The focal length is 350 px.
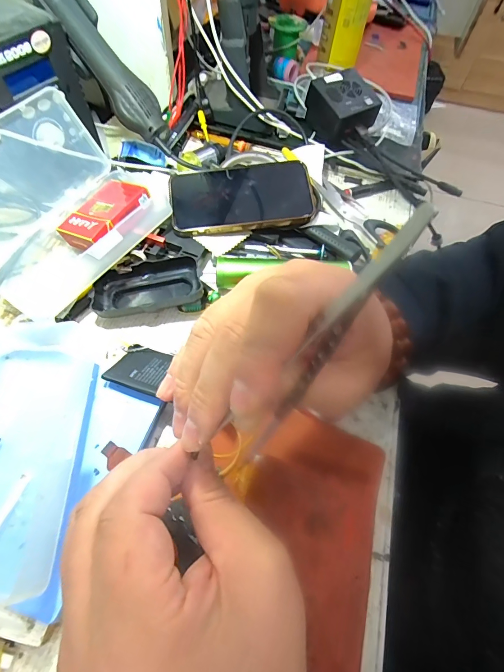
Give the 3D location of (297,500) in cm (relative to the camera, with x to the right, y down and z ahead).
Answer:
(3.3, 12.1, 25.6)

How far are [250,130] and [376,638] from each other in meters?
0.595

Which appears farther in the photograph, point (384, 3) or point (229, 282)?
point (384, 3)

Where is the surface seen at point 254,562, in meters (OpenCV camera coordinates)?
(0.001, 0.091, 0.139)

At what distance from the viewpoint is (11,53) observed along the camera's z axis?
31.3cm

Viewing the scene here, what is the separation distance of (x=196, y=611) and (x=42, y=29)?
0.472m

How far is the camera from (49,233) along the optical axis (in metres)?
0.387

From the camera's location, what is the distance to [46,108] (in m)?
0.360

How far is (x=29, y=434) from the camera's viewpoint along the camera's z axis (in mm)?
275

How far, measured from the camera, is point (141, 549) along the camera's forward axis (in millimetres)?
117

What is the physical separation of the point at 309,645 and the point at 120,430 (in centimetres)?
19.8

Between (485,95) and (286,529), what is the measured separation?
2.768m

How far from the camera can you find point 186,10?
1.360ft

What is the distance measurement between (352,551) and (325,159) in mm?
475

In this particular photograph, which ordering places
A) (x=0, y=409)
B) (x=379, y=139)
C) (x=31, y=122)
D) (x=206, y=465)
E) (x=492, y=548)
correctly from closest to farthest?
(x=206, y=465) → (x=492, y=548) → (x=0, y=409) → (x=31, y=122) → (x=379, y=139)

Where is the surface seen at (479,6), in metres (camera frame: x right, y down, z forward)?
(0.624, -0.905, 0.963)

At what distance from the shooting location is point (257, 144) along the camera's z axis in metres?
0.509

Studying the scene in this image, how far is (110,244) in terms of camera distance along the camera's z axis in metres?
0.329

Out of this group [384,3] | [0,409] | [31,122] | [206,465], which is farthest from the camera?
[384,3]

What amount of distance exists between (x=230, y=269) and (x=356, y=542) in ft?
0.872

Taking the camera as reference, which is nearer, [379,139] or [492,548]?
[492,548]

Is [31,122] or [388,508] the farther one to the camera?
[31,122]

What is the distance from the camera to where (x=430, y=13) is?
79.4cm
